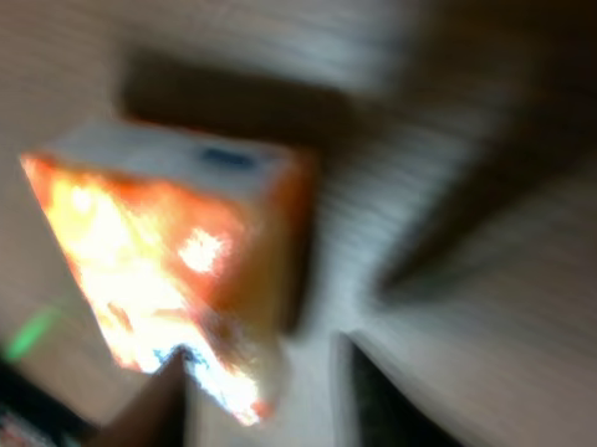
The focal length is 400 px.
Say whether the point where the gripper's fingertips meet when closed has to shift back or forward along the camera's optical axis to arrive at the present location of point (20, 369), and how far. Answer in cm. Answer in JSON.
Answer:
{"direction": "forward", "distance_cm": 21.3}

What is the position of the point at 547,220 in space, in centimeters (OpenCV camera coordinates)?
(4.3, -0.1, 7.4)

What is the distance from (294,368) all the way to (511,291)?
0.076 meters

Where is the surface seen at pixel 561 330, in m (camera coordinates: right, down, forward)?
(0.053, 0.022, 0.088)

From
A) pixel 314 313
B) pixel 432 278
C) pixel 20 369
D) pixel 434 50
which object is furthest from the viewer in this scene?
pixel 20 369

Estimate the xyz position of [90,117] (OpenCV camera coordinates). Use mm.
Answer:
(-55, -28, 101)

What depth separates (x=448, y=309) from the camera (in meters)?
0.095

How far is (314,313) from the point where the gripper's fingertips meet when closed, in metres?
0.027

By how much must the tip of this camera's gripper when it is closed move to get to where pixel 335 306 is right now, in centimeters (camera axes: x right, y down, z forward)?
(2.0, -1.2, 1.5)

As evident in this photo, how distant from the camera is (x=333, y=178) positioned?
8.5cm

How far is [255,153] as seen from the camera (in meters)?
0.081

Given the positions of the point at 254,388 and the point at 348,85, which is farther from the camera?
the point at 254,388

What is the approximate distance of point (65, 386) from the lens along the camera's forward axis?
11.01 inches

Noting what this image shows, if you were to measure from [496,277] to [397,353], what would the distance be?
3.8 centimetres

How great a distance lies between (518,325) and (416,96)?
0.055 metres

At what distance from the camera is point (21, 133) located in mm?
116

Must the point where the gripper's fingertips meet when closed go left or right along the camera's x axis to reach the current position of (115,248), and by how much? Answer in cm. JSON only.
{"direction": "left", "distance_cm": 2.8}

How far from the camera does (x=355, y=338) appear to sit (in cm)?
11.4

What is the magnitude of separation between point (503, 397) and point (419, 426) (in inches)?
2.49

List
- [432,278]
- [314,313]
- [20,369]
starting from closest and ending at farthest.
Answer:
[432,278] < [314,313] < [20,369]

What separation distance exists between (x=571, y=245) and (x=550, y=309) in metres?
0.017

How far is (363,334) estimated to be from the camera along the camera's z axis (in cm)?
11.2

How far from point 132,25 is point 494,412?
0.128 metres

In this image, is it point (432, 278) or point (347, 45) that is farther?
point (432, 278)

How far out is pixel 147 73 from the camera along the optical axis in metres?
0.086

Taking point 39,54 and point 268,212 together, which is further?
point 39,54

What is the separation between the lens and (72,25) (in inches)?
3.34
